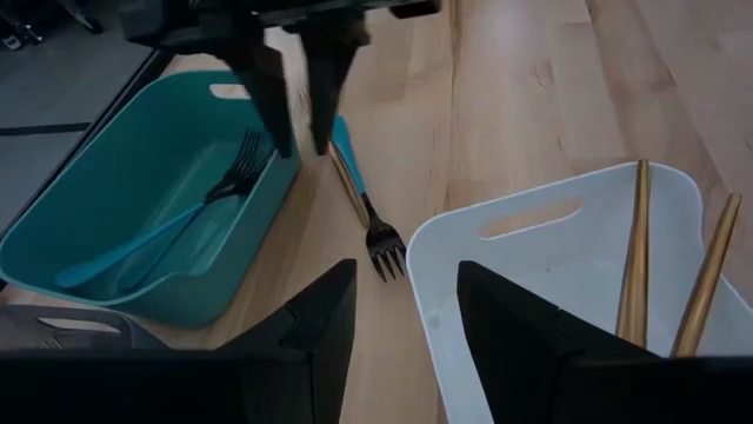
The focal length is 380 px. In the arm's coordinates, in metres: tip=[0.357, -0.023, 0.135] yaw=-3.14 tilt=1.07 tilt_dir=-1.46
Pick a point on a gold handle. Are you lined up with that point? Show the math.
Gold handle: at (701, 296)
Going straight down, the gripper lands at: (443, 408)
Gap right in the picture ≈ 0.120 m
Gap up in the picture ≈ 0.026 m
Picture right, in the arm's axes = (cos(yaw), sin(yaw)) = (cos(-3.14), sin(-3.14)) = (-1.000, -0.002)
Picture up, in the arm's axes = (-sin(yaw), cos(yaw)) = (0.002, -1.000)
Move = gap right × picture right + gap up × picture up = 0.120 × (-1.000, -0.002) + 0.026 × (0.002, -1.000) = (-0.120, -0.026) m
Goal = tip + move = (0.357, -0.023) + (-0.120, -0.026) = (0.237, -0.049) m
Distance to move = √((-0.120)² + (-0.026)²) = 0.123 m
Lined up (within 0.02 m)? 0.123 ≥ 0.02, so no
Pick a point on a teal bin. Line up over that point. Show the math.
Teal bin: at (142, 174)
Going straight down, the gripper lands at: (443, 408)
Gap right in the picture ≈ -0.243 m
Gap up in the picture ≈ 0.188 m
Picture right, in the arm's axes = (cos(yaw), sin(yaw)) = (cos(-3.14), sin(-3.14)) = (-1.000, -0.002)
Picture up, in the arm's axes = (-sin(yaw), cos(yaw)) = (0.002, -1.000)
Move = gap right × picture right + gap up × picture up = -0.243 × (-1.000, -0.002) + 0.188 × (0.002, -1.000) = (0.243, -0.188) m
Goal = tip + move = (0.357, -0.023) + (0.243, -0.188) = (0.600, -0.211) m
Distance to move = √(0.243² + (-0.188)²) = 0.307 m
Lined up before the move (within 0.02 m)? 0.307 ≥ 0.02, so no
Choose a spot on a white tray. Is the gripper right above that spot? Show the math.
White tray: at (560, 257)
Going straight down, the gripper lands at: (443, 408)
Gap right in the picture ≈ 0.081 m
Gap up in the picture ≈ 0.078 m
Picture right, in the arm's axes = (cos(yaw), sin(yaw)) = (cos(-3.14), sin(-3.14)) = (-1.000, -0.002)
Picture up, in the arm's axes = (-sin(yaw), cos(yaw)) = (0.002, -1.000)
Move = gap right × picture right + gap up × picture up = 0.081 × (-1.000, -0.002) + 0.078 × (0.002, -1.000) = (-0.081, -0.078) m
Goal = tip + move = (0.357, -0.023) + (-0.081, -0.078) = (0.276, -0.101) m
Distance to move = √((-0.081)² + (-0.078)²) = 0.112 m
Lined up (within 0.02 m)? 0.112 ≥ 0.02, so no
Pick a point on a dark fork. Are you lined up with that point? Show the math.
Dark fork: at (385, 246)
Going straight down, the gripper lands at: (443, 408)
Gap right in the picture ≈ -0.032 m
Gap up in the picture ≈ 0.108 m
Picture right, in the arm's axes = (cos(yaw), sin(yaw)) = (cos(-3.14), sin(-3.14)) = (-1.000, -0.002)
Picture up, in the arm's axes = (-sin(yaw), cos(yaw)) = (0.002, -1.000)
Move = gap right × picture right + gap up × picture up = -0.032 × (-1.000, -0.002) + 0.108 × (0.002, -1.000) = (0.032, -0.108) m
Goal = tip + move = (0.357, -0.023) + (0.032, -0.108) = (0.389, -0.131) m
Distance to move = √(0.032² + (-0.108)²) = 0.113 m
Lined up (within 0.02 m)? 0.113 ≥ 0.02, so no
